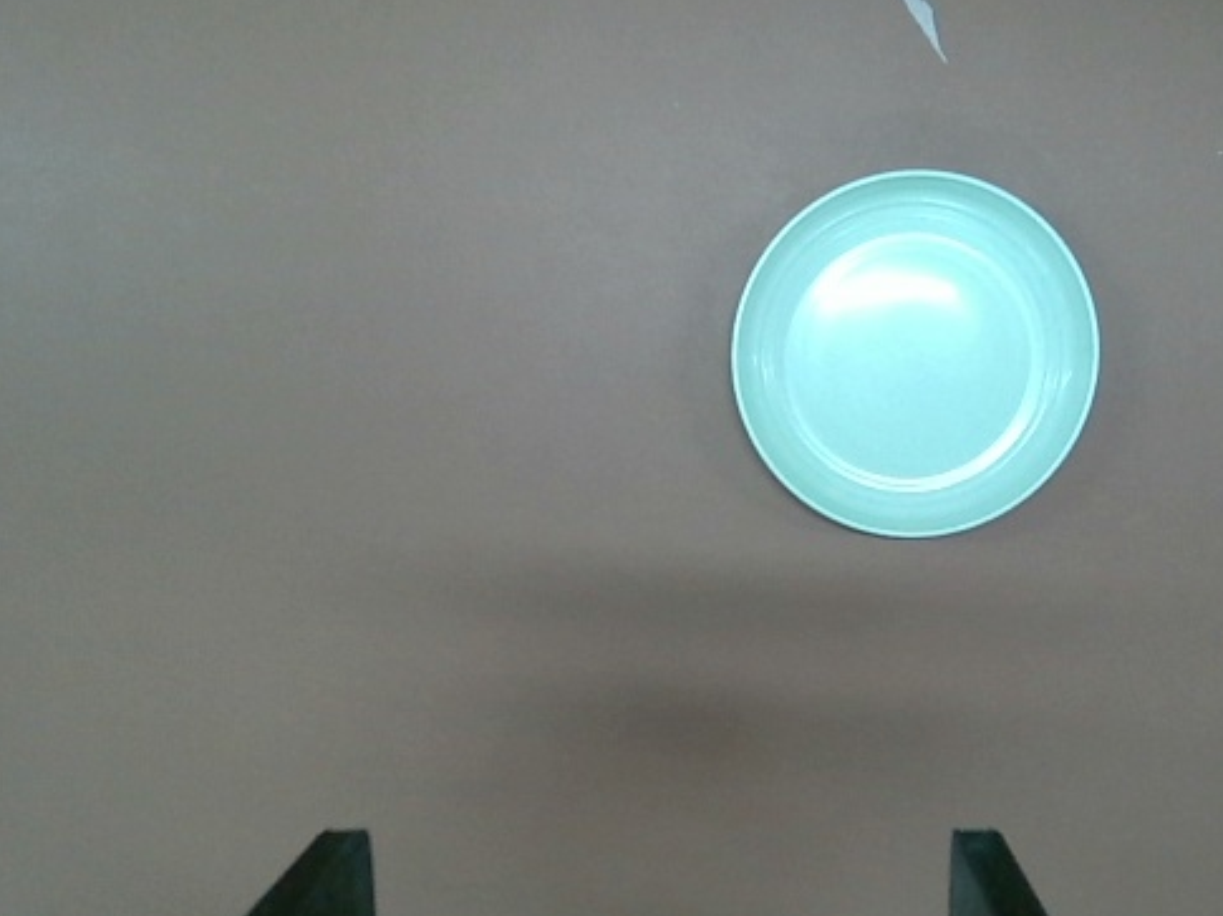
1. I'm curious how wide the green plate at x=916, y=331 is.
That'd be about 19.7 centimeters.
